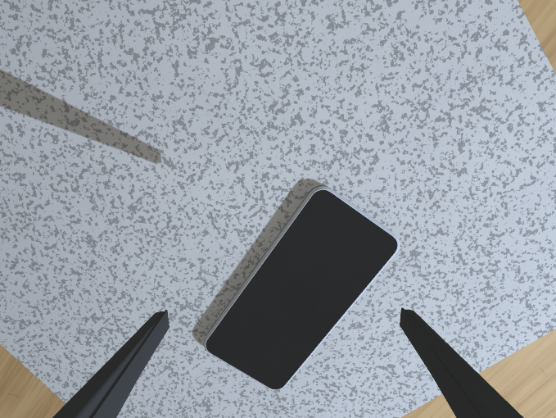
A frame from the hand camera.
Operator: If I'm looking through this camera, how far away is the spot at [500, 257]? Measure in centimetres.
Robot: Around 18.8cm.
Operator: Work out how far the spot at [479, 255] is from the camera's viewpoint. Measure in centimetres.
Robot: I'd estimate 18.8cm.
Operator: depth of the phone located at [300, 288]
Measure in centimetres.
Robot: 18.6cm, roughly.
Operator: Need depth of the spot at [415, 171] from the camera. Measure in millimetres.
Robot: The camera is 177mm from the spot at [415, 171].
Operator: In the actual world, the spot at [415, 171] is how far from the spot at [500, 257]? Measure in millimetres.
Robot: I get 84mm.
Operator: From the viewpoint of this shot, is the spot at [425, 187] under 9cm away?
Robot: no
